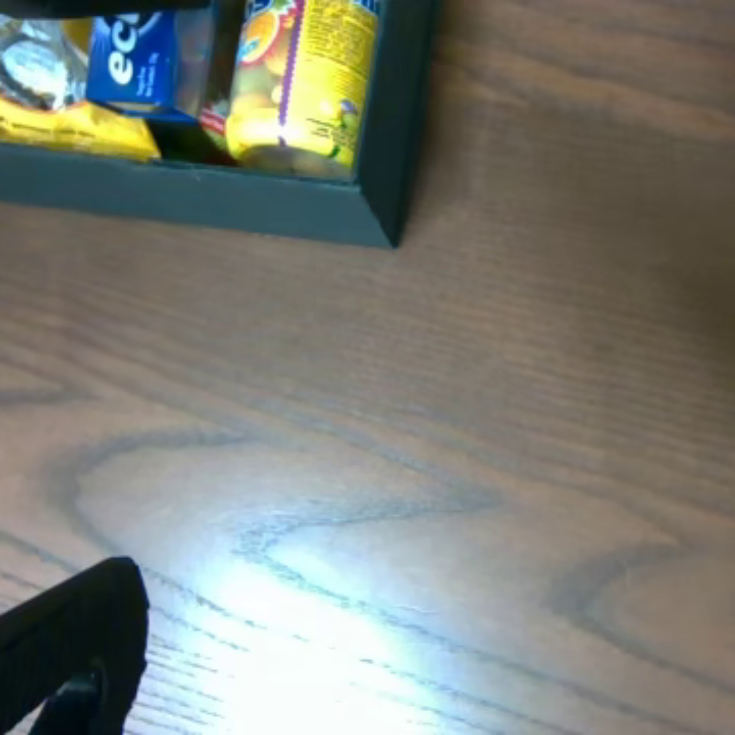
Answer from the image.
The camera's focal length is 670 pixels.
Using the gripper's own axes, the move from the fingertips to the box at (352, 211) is 41 mm left, 19 mm up and 182 mm forward.
